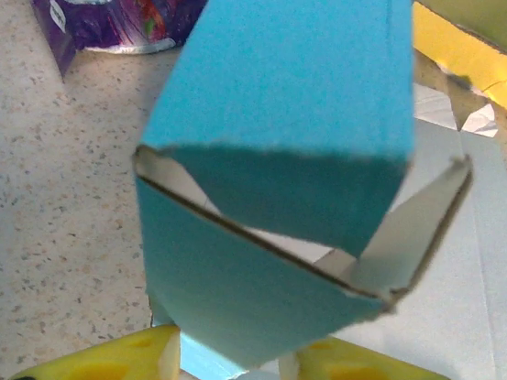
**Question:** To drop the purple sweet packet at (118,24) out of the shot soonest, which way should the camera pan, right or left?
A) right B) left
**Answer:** A

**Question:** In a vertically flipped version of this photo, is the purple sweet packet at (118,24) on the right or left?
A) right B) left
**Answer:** B

